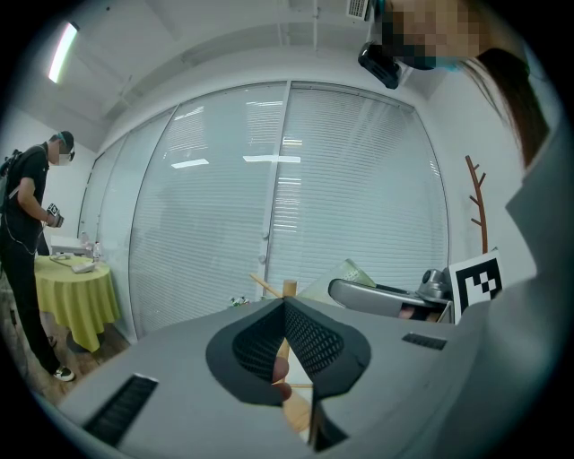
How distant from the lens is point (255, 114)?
0.707 metres

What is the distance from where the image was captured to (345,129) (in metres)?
0.656

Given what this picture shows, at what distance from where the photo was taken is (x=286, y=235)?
617mm

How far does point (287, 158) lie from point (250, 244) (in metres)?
0.478

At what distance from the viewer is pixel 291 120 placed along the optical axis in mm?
689

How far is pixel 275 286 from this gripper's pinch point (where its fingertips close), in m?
0.531

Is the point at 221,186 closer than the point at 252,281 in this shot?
No

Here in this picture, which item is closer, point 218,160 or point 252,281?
point 252,281

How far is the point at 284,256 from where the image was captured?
607 millimetres

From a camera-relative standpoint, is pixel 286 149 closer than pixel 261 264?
No

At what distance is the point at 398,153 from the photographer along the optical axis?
613mm

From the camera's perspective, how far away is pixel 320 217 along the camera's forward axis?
0.614 m

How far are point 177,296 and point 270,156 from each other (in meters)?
0.965

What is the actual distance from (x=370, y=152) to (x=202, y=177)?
0.973 metres

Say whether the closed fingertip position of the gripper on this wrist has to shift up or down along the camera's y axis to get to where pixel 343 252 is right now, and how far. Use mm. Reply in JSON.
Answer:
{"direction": "down", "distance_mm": 51}

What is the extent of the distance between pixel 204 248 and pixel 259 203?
37.2cm

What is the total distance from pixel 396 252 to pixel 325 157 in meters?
0.609

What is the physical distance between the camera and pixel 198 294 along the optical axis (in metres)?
0.612

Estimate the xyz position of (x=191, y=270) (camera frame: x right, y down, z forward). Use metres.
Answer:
(-0.519, 0.222, 0.630)

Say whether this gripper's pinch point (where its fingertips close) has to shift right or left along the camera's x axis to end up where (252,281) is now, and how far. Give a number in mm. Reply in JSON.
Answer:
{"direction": "left", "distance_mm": 169}

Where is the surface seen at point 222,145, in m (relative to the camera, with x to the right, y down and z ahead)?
(-0.388, -0.509, 0.696)

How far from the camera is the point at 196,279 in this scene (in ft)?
2.040

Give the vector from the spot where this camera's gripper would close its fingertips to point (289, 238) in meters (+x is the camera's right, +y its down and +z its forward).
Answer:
(0.002, -0.011, 0.505)

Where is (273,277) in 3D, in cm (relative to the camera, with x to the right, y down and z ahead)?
(-6.0, 22.1, 60.0)

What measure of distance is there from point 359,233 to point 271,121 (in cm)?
80.8
